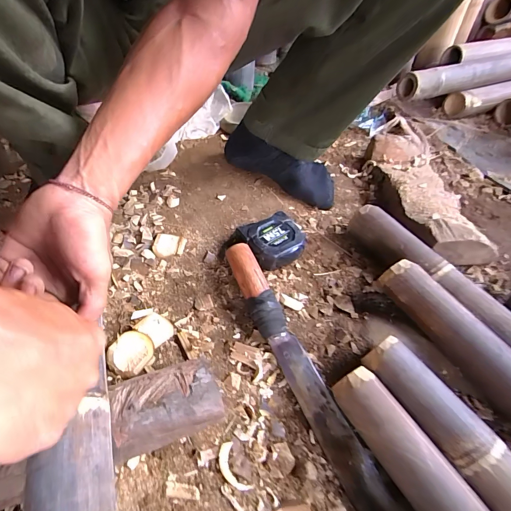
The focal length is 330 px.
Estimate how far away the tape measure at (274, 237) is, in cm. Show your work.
Edge pixels: (252, 222), (290, 263)
Actual span ≈ 8.4 cm
Apparent span = √((290 - 252)² + (263 - 222)²) = 56 px
Distance from the camera = focal length · actual span / apparent span = 330 · 8.4 / 56 = 49.5 cm
